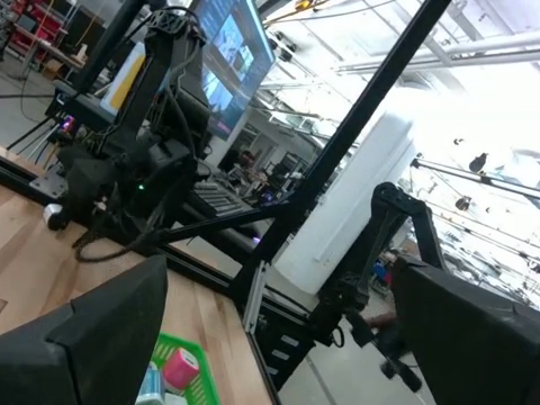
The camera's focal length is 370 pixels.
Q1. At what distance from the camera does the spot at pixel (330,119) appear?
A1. 469.7 cm.

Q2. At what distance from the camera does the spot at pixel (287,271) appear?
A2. 446.2 cm.

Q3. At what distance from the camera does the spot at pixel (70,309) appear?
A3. 6.8 cm.

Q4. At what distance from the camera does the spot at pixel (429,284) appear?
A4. 8.9 cm.

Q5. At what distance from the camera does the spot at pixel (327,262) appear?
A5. 439.2 cm.

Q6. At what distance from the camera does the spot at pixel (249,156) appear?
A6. 467.5 cm.

